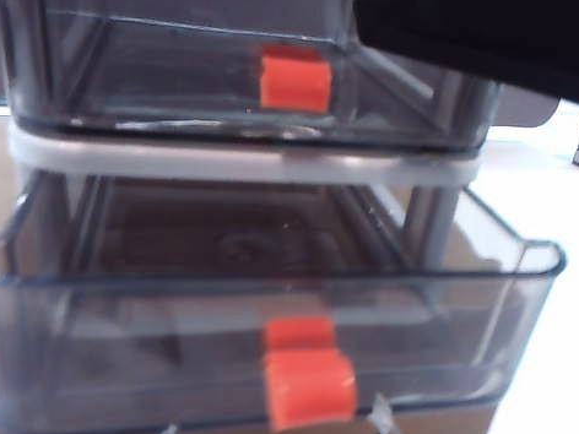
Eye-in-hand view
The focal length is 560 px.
Judging by eye, the spot at pixel (x=362, y=428) is 21.2 cm from the camera.
The spot at pixel (x=14, y=31) appears at a camera distance of 13.7 cm.
Seen from the camera, the spot at pixel (x=291, y=162) lies at a depth of 15.7 cm.
Of the pair the spot at pixel (x=548, y=82) and the spot at pixel (x=398, y=430), the one farther out is the spot at pixel (x=398, y=430).
